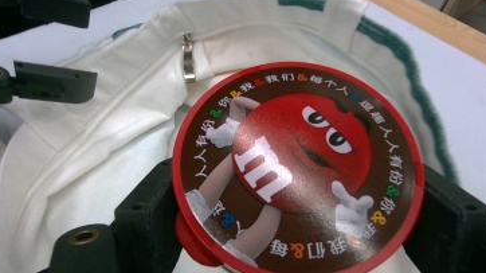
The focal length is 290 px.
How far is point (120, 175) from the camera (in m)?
0.201
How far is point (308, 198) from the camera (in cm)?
7.5
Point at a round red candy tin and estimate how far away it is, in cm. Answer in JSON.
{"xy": [297, 172], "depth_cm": 7.8}
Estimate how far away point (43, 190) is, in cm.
19.1
